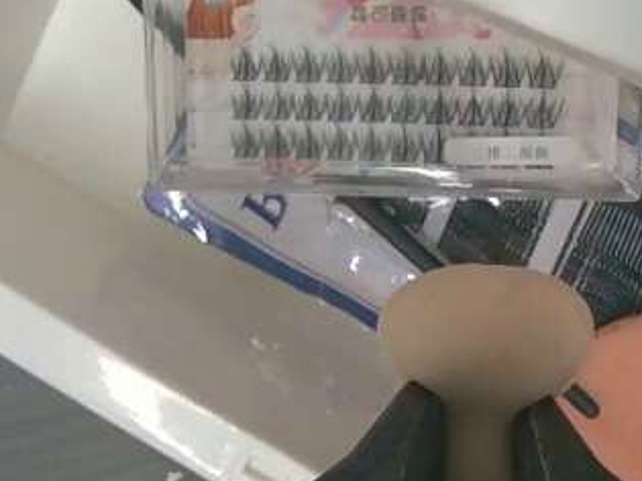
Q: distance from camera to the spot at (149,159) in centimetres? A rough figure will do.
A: 23
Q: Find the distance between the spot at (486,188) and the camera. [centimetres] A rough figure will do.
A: 20
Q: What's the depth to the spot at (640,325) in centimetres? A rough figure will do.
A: 20
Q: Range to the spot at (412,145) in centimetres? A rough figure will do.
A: 21
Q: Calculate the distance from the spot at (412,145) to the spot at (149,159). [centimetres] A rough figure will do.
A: 7
